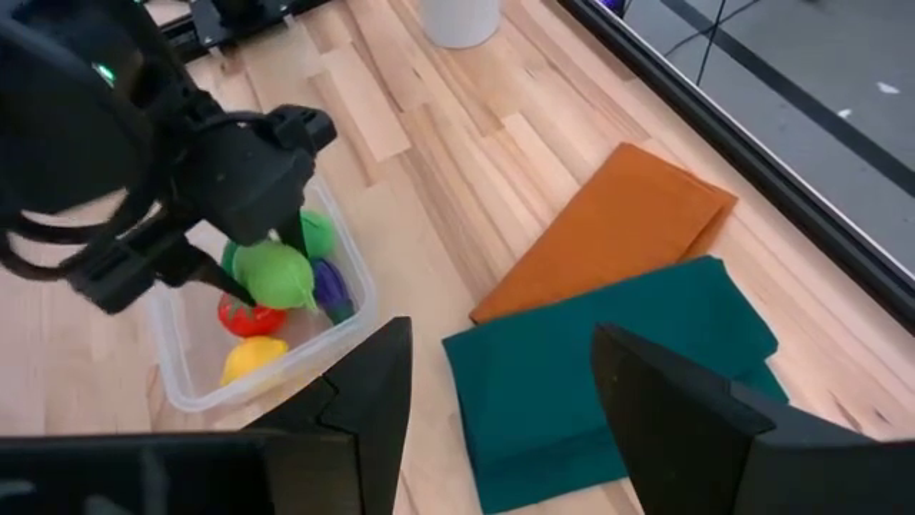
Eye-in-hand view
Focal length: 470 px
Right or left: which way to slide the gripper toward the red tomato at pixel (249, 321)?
left
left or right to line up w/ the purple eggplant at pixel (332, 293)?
left
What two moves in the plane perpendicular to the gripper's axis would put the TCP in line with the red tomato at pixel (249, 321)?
17.9 cm to the left, 12.3 cm down
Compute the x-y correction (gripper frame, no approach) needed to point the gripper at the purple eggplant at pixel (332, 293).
11.4 cm to the left, 10.8 cm down
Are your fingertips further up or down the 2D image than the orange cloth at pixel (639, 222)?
down
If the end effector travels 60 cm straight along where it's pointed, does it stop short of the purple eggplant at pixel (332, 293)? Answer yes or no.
no
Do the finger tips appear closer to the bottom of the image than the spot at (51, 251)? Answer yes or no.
yes
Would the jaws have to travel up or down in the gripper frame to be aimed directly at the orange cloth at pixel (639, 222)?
down
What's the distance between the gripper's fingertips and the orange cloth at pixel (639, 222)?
34.3 cm
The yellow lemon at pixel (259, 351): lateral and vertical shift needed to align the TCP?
16.6 cm to the left, 14.0 cm down
